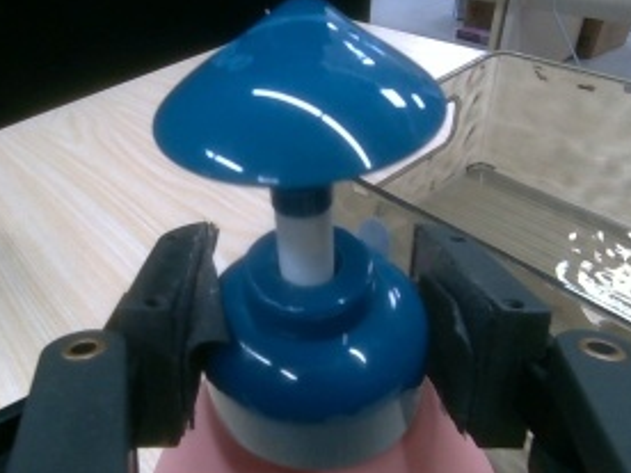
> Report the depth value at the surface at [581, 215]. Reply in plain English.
The camera is separated from the surface at [581, 215] by 299 mm.
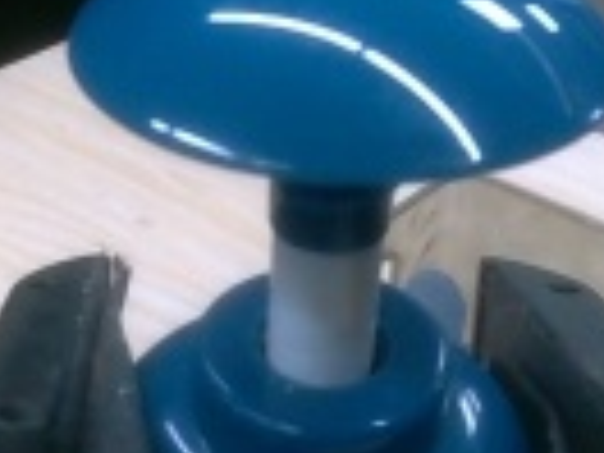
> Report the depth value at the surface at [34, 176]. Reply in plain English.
The camera is separated from the surface at [34, 176] by 492 mm.
